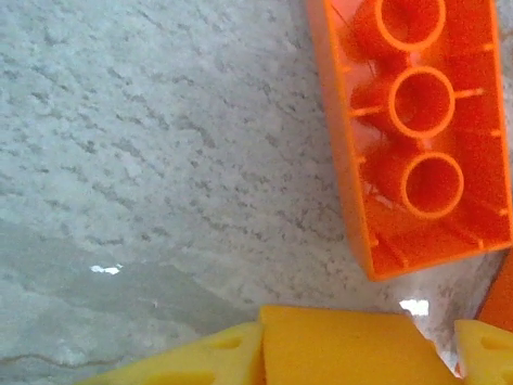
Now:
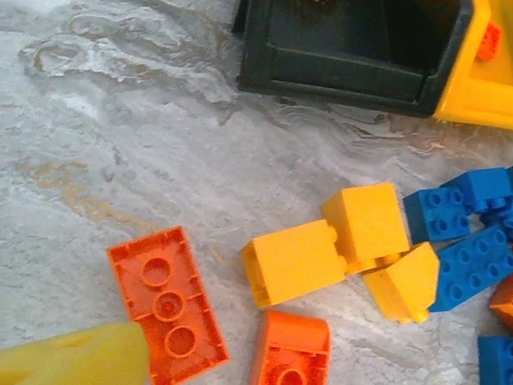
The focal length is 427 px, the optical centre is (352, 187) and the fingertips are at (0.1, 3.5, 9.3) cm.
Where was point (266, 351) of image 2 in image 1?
out of view
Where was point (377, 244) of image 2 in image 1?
out of view
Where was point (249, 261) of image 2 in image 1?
out of view
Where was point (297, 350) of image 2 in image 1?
out of view
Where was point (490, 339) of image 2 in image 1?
out of view
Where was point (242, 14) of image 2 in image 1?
out of view
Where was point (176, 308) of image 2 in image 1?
[432, 111]
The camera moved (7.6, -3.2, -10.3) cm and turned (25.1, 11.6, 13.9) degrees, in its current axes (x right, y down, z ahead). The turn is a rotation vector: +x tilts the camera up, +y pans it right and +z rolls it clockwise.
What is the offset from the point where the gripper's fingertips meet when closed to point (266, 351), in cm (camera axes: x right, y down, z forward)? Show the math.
In image 1: out of view, so can't triangulate
Estimated depth ~ 19.1 cm
Right of the camera = (x - centre x) * depth / focal length = (266 - 352) * 19.1 / 427 = -3.8 cm
Down from the camera = (y - centre y) * depth / focal length = (351 - 187) * 19.1 / 427 = 7.3 cm
Offset = (right, down, depth) - fingertips = (-3.8, 7.3, 19.1) - (0.1, 3.5, 9.3) = (-3.9, 3.8, 9.8) cm
Between the fingers? no
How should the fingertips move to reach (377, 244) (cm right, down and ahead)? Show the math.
In image 1: out of view, so can't triangulate
Estimated depth ~ 22.1 cm
Right of the camera = (x - centre x) * depth / focal length = (377 - 352) * 22.1 / 427 = 1.3 cm
Down from the camera = (y - centre y) * depth / focal length = (244 - 187) * 22.1 / 427 = 3.0 cm
Offset = (right, down, depth) - fingertips = (1.3, 3.0, 22.1) - (0.1, 3.5, 9.3) = (1.2, -0.5, 12.8) cm
Between the fingers? no
